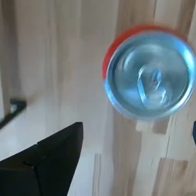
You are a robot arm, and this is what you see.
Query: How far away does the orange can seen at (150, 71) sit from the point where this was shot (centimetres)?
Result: Somewhere near 10.3 centimetres.
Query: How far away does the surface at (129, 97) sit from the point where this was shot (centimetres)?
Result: Somewhere near 11.1 centimetres.
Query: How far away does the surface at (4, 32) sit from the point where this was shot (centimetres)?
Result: Somewhere near 24.0 centimetres.
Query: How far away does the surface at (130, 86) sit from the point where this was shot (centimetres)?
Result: Somewhere near 10.9 centimetres.
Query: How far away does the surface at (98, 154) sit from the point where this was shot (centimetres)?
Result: Somewhere near 27.4 centimetres.
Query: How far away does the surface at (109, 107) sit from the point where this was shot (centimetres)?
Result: Somewhere near 24.6 centimetres.
